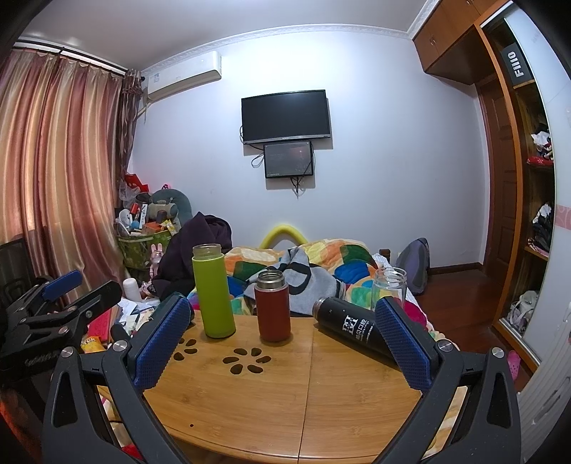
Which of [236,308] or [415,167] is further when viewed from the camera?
[415,167]

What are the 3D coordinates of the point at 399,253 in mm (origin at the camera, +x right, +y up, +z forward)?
(1088, -145, 1806)

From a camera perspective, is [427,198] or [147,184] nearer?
[427,198]

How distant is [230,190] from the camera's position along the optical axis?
6.295 feet

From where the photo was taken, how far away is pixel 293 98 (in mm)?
1588

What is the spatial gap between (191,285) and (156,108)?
210.7 centimetres

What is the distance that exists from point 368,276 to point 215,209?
155.4cm

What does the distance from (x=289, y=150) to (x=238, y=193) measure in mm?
585

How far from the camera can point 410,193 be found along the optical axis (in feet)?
5.508

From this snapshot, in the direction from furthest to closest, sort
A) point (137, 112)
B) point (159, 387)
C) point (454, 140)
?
point (137, 112) > point (454, 140) > point (159, 387)

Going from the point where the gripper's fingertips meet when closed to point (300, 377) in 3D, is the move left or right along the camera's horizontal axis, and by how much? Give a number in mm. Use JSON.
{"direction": "right", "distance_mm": 29}

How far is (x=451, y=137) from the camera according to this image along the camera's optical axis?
4.834 feet

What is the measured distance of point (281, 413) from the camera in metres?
0.212

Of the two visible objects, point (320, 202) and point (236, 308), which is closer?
point (236, 308)

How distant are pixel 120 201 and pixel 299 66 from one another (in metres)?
2.171

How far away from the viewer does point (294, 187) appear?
183.3cm

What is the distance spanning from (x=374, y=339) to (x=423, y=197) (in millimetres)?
1852

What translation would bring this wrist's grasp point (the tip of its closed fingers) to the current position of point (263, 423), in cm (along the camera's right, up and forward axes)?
(-2.1, -18.8, 6.8)

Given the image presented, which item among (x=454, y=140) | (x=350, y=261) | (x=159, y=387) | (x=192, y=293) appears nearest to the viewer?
(x=159, y=387)

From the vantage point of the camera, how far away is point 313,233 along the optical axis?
190.5 centimetres

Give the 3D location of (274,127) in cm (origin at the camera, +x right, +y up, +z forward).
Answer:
(-4.9, 90.9, 167.3)

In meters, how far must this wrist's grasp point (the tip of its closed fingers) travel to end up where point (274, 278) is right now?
0.239

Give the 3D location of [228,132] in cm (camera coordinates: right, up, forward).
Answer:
(-47.1, 94.6, 179.3)

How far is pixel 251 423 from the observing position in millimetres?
196

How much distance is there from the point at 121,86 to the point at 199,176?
4.986 feet

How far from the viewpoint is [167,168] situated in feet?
6.393

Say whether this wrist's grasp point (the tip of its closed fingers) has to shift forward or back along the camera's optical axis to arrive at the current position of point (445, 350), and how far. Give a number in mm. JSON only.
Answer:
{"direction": "back", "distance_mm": 70}
